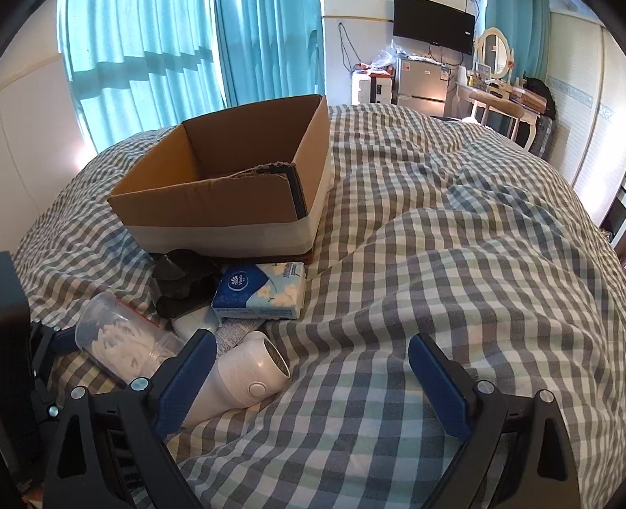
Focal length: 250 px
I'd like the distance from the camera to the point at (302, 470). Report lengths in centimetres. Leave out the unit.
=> 7.6
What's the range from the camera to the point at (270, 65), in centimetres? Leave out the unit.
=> 173.8
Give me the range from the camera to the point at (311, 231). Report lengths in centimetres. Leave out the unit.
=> 21.7
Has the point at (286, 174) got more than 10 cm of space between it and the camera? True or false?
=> True.
